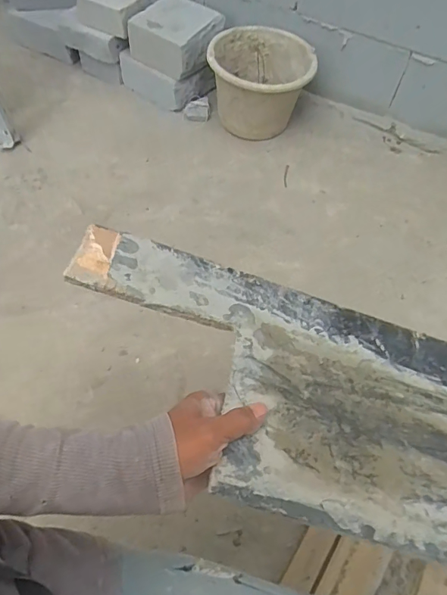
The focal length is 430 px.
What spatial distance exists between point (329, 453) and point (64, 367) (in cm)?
60.4

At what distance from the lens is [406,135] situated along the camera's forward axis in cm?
125.8

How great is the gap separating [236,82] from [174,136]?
24.0 cm

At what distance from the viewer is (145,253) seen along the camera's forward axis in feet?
1.560

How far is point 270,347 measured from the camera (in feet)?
1.479

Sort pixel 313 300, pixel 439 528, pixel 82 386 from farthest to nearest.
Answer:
pixel 82 386
pixel 313 300
pixel 439 528

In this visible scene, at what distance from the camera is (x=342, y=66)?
1.229 metres

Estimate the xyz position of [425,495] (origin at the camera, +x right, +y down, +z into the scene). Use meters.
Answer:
(0.189, 0.185, 0.402)

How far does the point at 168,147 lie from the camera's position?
1167 millimetres

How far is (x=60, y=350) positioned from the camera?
86.0cm

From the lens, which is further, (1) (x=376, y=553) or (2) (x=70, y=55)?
(2) (x=70, y=55)

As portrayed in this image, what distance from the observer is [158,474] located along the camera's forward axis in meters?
0.341

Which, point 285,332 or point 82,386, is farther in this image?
point 82,386

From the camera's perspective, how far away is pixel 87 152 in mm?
1133

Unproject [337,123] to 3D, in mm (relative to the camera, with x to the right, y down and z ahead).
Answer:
(336, -513, 1268)

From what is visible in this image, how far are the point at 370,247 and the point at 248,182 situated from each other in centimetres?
34.6

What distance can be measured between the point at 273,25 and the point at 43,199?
0.807 meters

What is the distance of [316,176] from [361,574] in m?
0.903

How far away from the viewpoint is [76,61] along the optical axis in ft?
4.444

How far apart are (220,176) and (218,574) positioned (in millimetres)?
894

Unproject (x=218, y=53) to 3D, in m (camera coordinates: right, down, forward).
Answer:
(-0.014, -0.676, 1.189)

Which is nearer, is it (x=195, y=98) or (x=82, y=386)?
(x=82, y=386)

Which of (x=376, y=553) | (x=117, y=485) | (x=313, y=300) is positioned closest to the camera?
(x=117, y=485)
